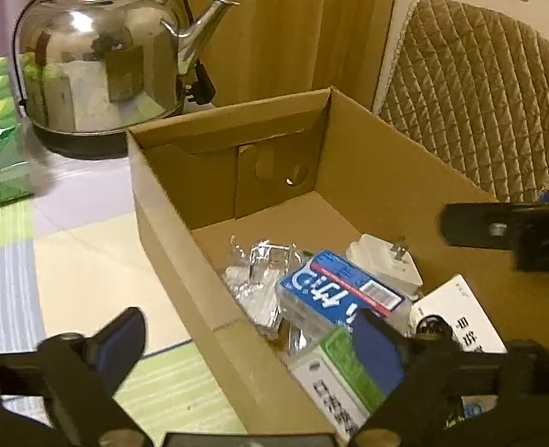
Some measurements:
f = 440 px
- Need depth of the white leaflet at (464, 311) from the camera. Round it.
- approx. 31 cm
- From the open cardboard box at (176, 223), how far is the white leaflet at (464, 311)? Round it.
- approx. 22 cm
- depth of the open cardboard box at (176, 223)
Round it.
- approx. 26 cm
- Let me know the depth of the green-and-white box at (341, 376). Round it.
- approx. 21 cm
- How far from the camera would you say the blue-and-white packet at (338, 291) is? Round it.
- approx. 28 cm
